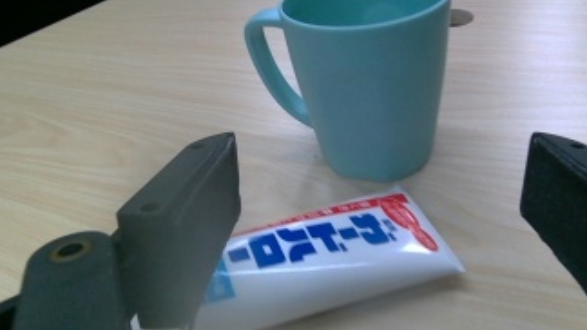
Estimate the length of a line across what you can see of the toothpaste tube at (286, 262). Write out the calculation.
True size ≈ 4.0 cm
Edges: (276, 224), (302, 316)
Apparent size = √((302 - 276)² + (316 - 224)²) = 96 px
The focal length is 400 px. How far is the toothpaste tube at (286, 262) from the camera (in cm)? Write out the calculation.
Distance from the camera = focal length × true size / apparent size = 400 × 4.0 / 96 = 16.7 cm
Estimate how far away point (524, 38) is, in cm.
35.4
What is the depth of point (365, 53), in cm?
17.3
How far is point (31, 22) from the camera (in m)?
1.103
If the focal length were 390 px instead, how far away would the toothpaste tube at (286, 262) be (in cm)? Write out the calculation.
Distance from the camera = focal length × true size / apparent size = 390 × 4.0 / 96 = 16.2 cm
